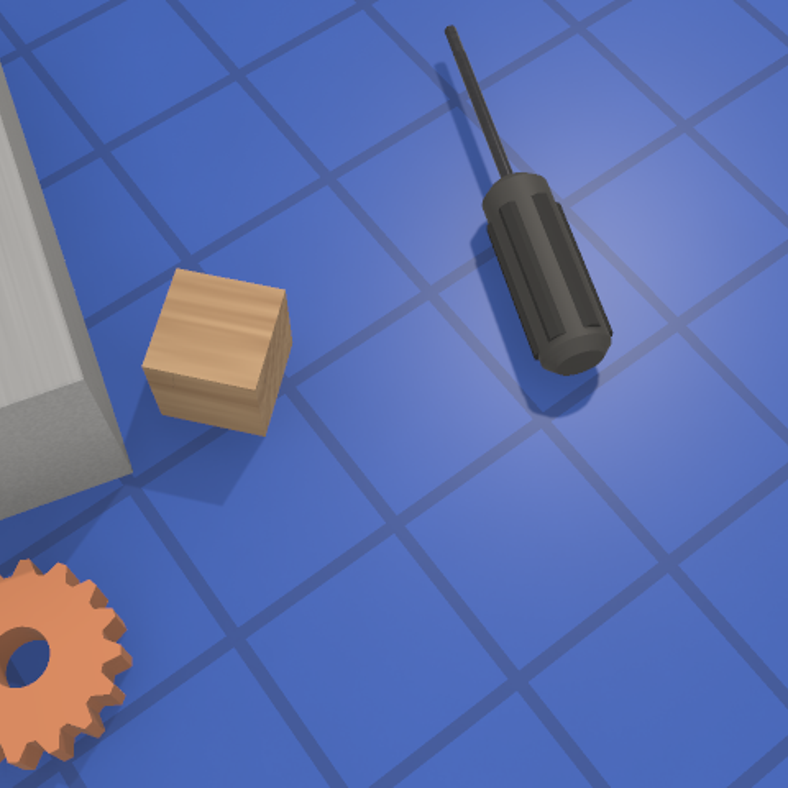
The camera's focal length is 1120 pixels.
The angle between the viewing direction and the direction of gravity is 25°.
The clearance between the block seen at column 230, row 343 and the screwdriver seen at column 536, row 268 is 6 cm.
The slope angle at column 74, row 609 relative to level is 0°.
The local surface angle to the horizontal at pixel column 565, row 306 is 7°.
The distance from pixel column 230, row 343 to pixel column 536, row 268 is 8 cm.
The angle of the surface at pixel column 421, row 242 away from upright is 90°.
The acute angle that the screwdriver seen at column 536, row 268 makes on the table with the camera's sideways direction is 74°.
